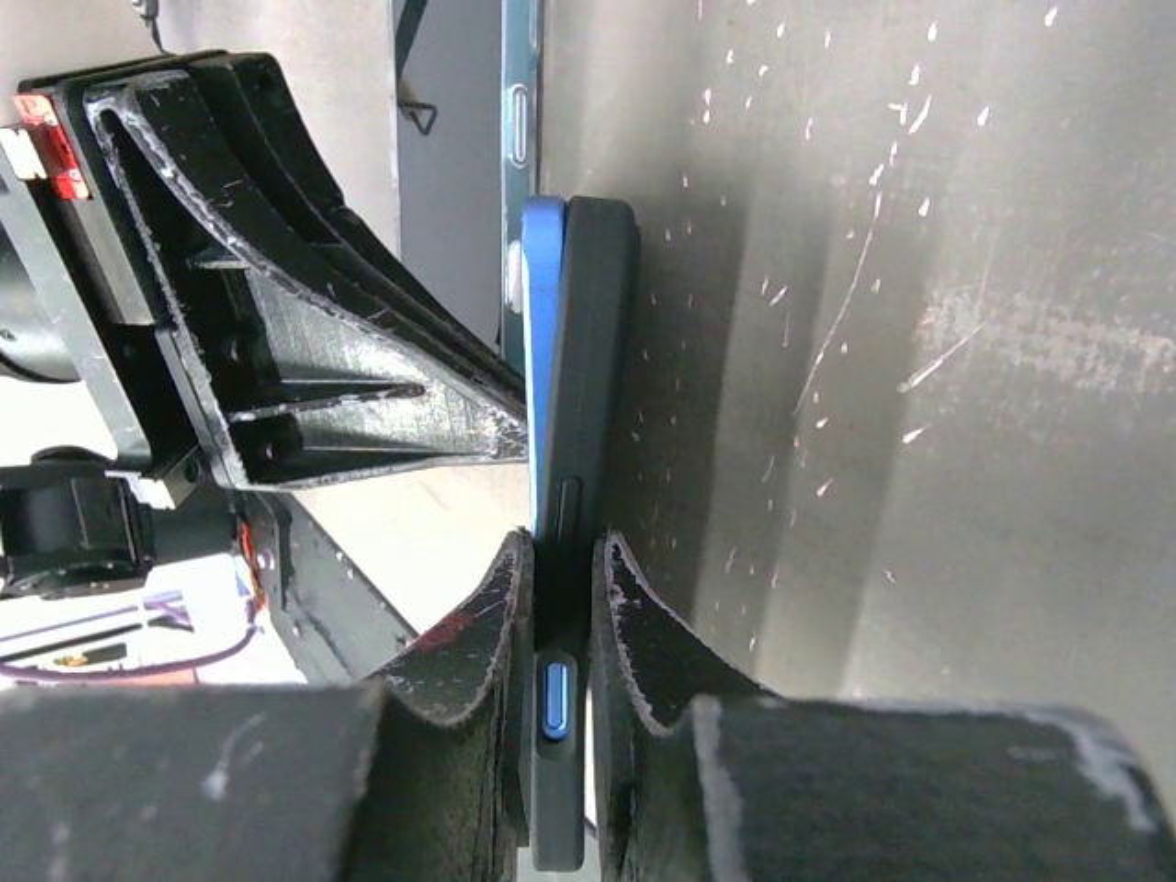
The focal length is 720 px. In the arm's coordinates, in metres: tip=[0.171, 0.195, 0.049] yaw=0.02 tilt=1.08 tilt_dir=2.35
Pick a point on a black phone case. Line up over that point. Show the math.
Black phone case: pixel (601, 370)
Going straight down, the gripper lands at: (706, 512)
Offset right in the picture ≈ 0.018 m (measured parallel to the ground, though from here the point appears left of the landing spot)
Offset up in the picture ≈ 0.037 m
Picture right, in the arm's axes = (cos(yaw), sin(yaw)) = (cos(0.02), sin(0.02)) = (1.000, 0.020)
Picture up, in the arm's axes = (-sin(yaw), cos(yaw)) = (-0.020, 1.000)
Move = offset right × picture right + offset up × picture up = 0.018 × (1.000, 0.020) + 0.037 × (-0.020, 1.000) = (0.017, 0.037) m
New position = tip + move = (0.171, 0.195) + (0.017, 0.037) = (0.188, 0.232) m
Distance to move = √(0.017² + 0.037²) = 0.041 m
Lined up to begin with (within 0.02 m)? 0.041 ≥ 0.02, so no
